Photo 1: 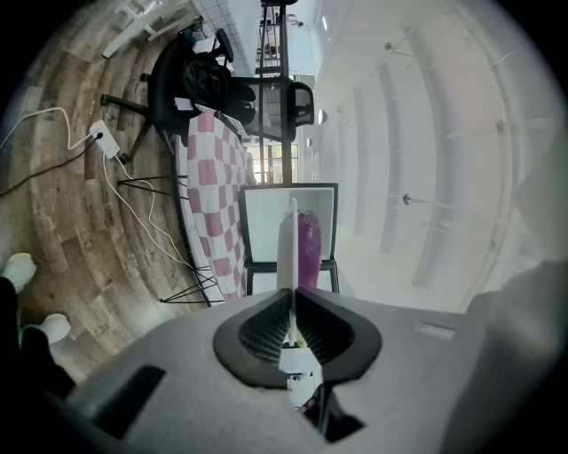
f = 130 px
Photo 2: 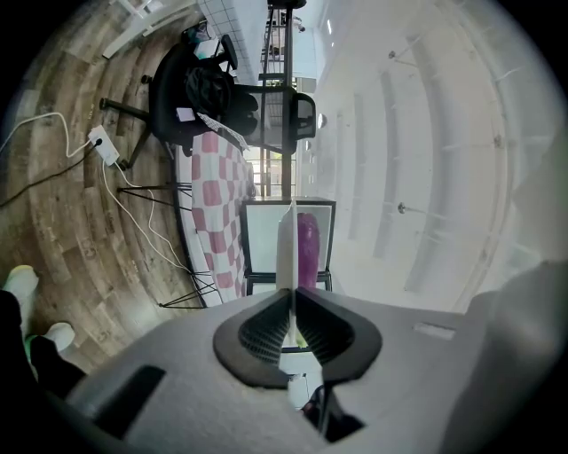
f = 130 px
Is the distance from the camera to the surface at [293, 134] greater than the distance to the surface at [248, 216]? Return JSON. {"answer": true}
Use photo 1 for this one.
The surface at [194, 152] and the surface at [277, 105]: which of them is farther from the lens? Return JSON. {"answer": "surface at [277, 105]"}
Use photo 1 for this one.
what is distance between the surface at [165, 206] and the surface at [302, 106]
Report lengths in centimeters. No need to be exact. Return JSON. {"answer_cm": 139}
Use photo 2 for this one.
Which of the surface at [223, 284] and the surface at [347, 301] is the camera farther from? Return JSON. {"answer": "surface at [223, 284]"}
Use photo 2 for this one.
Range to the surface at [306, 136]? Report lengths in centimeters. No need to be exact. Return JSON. {"answer_cm": 87}
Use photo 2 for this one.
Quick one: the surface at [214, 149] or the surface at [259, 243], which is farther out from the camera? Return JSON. {"answer": "surface at [259, 243]"}
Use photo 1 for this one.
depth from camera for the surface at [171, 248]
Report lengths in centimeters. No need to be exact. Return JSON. {"answer_cm": 100}
